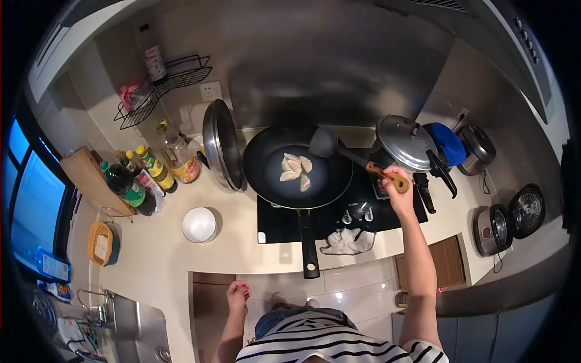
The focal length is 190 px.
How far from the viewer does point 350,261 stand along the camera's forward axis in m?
0.58

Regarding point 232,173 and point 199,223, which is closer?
point 199,223

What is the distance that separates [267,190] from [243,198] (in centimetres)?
13.3

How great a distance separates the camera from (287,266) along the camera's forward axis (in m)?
0.57

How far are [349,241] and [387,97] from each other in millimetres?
752

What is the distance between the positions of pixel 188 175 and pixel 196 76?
377mm

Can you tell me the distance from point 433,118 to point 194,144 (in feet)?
3.92

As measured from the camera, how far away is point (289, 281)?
123.9cm

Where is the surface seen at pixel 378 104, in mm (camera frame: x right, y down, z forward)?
(445, -410, 805)

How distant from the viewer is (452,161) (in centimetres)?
66.6

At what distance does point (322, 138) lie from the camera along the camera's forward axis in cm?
59.4

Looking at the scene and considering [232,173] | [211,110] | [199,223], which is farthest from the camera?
[232,173]

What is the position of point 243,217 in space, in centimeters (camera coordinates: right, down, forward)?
(-16.9, 11.2, 64.7)

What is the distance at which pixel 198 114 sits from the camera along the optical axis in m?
0.67

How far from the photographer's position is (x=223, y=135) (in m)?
0.69

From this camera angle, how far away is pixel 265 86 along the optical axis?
32.66 inches

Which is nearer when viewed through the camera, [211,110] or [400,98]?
[211,110]

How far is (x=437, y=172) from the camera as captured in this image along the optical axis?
1.559 ft

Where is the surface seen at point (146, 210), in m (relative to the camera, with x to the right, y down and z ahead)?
(-0.597, 0.104, 0.597)

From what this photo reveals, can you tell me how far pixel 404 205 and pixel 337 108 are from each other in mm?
615

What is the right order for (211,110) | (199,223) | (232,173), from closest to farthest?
1. (211,110)
2. (199,223)
3. (232,173)

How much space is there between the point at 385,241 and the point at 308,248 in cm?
37.7

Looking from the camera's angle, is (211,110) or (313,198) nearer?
(211,110)
